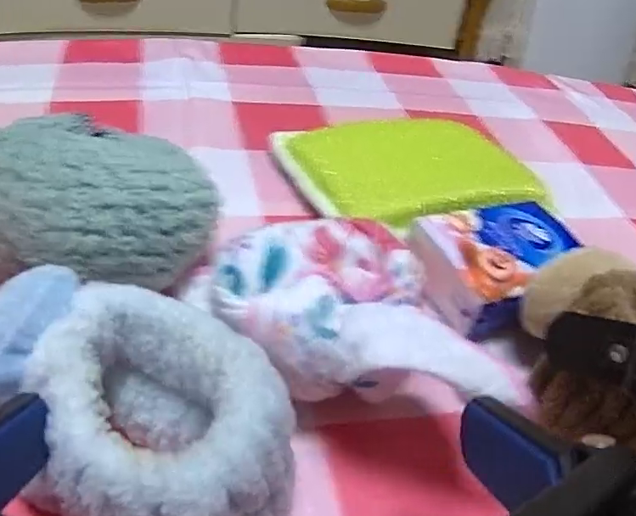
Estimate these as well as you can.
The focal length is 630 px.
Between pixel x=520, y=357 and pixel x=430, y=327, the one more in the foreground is pixel x=430, y=327.
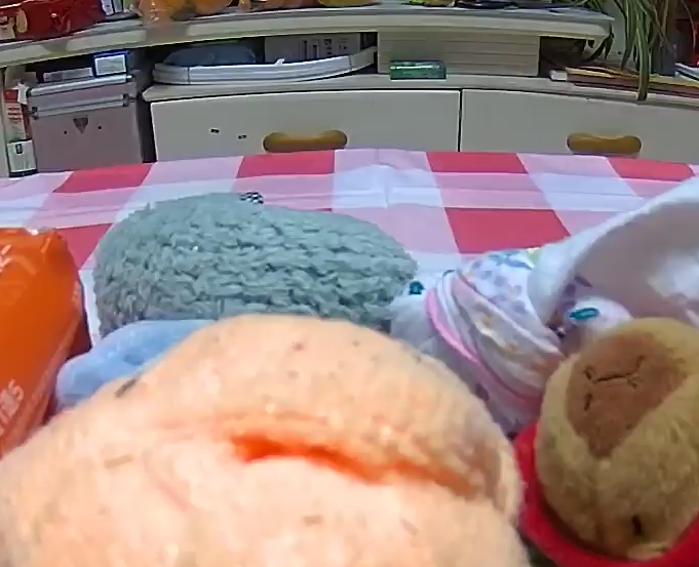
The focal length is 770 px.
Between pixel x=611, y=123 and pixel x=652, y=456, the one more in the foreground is pixel x=652, y=456.
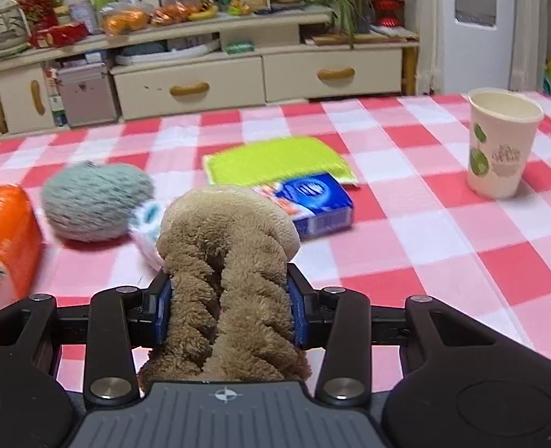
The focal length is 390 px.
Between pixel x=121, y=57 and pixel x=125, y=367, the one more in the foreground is pixel x=125, y=367.
